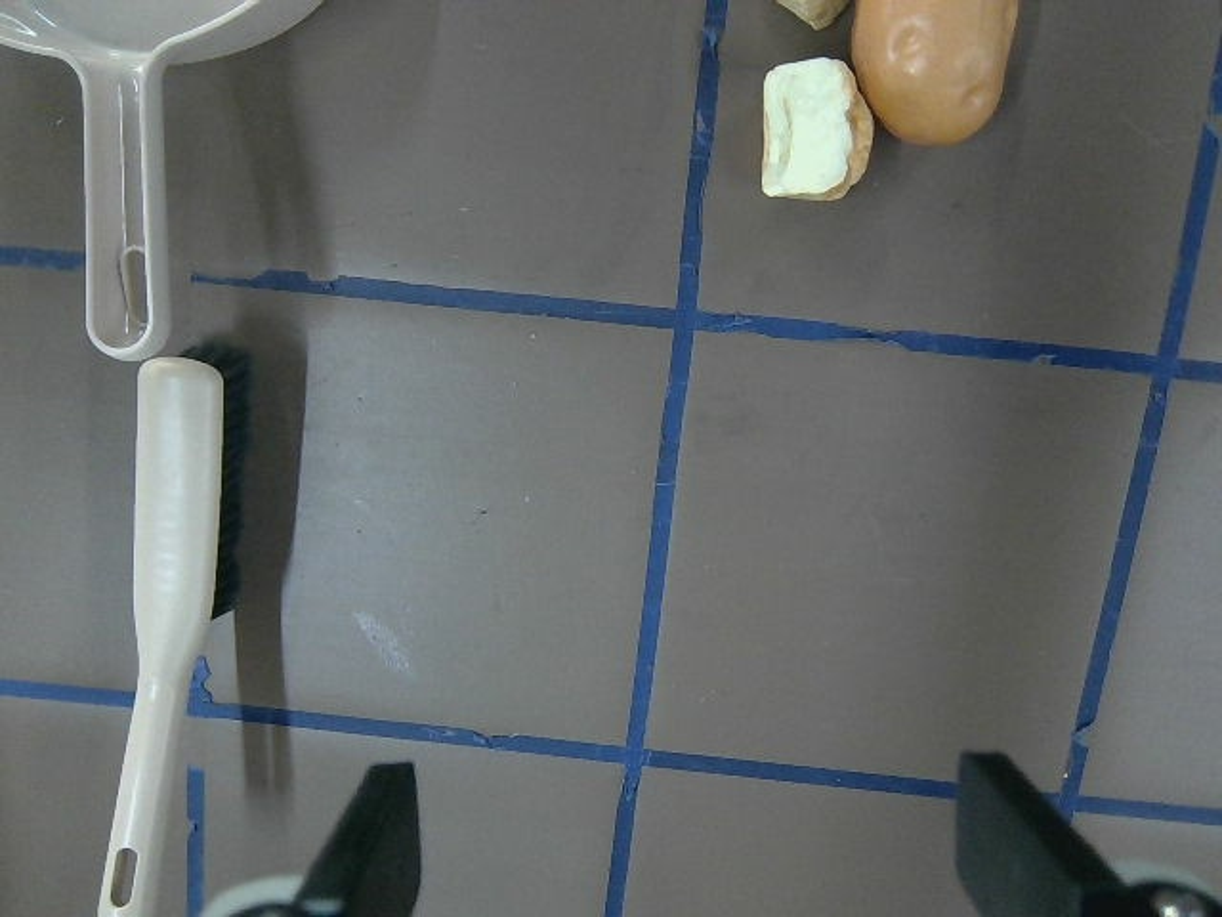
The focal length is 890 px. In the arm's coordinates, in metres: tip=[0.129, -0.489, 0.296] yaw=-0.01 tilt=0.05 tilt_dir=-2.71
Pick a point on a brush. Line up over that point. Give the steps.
Brush: at (193, 392)
Spot straight below the gripper: (664, 494)
Offset right in the picture ≈ -0.212 m
Offset up in the picture ≈ 0.060 m
Picture right, in the arm's axes = (cos(yaw), sin(yaw)) = (cos(-0.01), sin(-0.01)) = (1.000, -0.010)
Picture up, in the arm's axes = (-sin(yaw), cos(yaw)) = (0.010, 1.000)
Move = offset right × picture right + offset up × picture up = -0.212 × (1.000, -0.010) + 0.060 × (0.010, 1.000) = (-0.211, 0.062) m
New position = tip + move = (0.129, -0.489) + (-0.211, 0.062) = (-0.082, -0.427) m
Distance to move = √((-0.211)² + 0.062²) = 0.220 m
Lined up before the move (within 0.02 m)? 0.220 ≥ 0.02, so no
